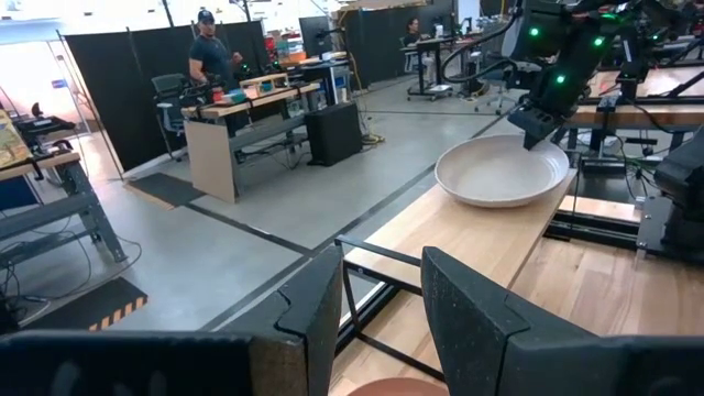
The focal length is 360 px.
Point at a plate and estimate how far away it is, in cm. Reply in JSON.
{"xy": [495, 175], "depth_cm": 60.9}
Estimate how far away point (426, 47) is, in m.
5.264
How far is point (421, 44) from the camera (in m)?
5.228
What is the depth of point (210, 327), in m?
1.864
